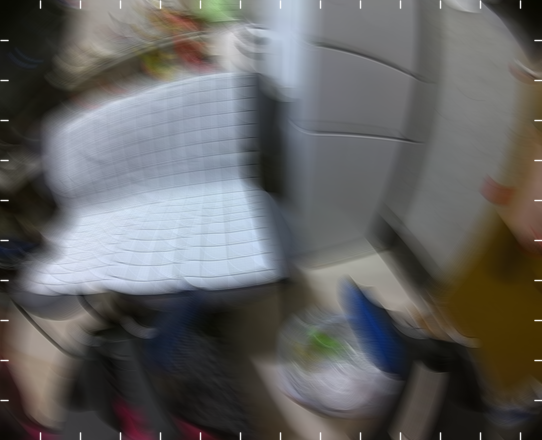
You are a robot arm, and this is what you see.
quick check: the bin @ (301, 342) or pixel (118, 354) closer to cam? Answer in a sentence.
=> In this photo, of the bin @ (301, 342) and pixel (118, 354), the one closer to the camera is pixel (118, 354).
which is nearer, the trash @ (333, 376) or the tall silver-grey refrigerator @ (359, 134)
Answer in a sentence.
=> Weighing the trash @ (333, 376) against the tall silver-grey refrigerator @ (359, 134) for camera distance, the nearer is the trash.
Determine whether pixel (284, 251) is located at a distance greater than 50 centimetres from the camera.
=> No
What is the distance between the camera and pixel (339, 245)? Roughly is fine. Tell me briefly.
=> Along the camera's viewing axis, pixel (339, 245) is 95 centimetres out.
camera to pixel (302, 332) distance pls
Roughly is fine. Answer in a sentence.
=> In this image, the depth of pixel (302, 332) is roughly 44 centimetres.
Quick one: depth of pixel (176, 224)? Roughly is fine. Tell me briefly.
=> Pixel (176, 224) appears at a camera distance of 45 centimetres.
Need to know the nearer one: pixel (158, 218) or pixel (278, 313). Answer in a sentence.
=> In the comparison between pixel (158, 218) and pixel (278, 313), the closer to the camera is pixel (158, 218).
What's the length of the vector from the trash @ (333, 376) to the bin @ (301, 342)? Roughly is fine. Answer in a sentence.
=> The segment joining the trash @ (333, 376) and the bin @ (301, 342) has a length of 13 centimetres.
